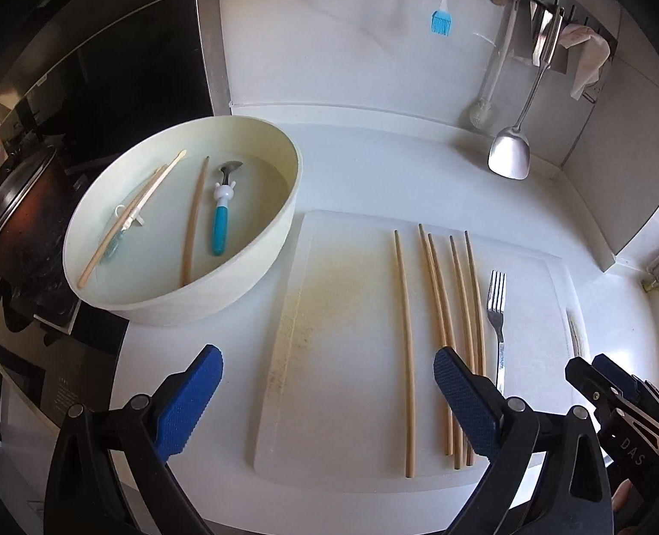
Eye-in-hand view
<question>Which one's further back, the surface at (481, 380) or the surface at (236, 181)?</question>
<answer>the surface at (236, 181)</answer>
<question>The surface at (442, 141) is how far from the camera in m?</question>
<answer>0.438 metres</answer>
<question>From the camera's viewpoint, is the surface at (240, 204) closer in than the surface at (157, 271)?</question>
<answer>no</answer>
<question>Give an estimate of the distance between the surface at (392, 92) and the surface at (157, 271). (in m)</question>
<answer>0.457 metres</answer>
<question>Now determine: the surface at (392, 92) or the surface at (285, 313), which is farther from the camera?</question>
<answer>the surface at (392, 92)</answer>
